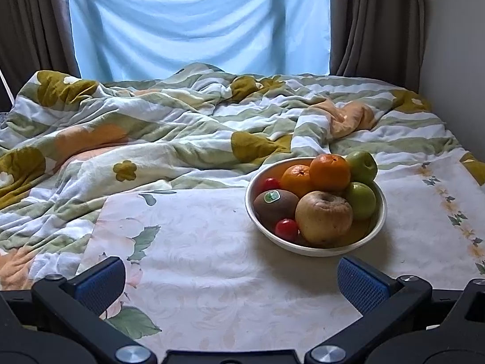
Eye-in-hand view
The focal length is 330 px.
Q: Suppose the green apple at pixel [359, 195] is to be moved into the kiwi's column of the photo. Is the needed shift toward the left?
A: yes
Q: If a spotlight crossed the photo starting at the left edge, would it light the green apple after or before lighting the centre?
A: after
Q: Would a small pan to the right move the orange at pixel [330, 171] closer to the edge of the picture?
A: no
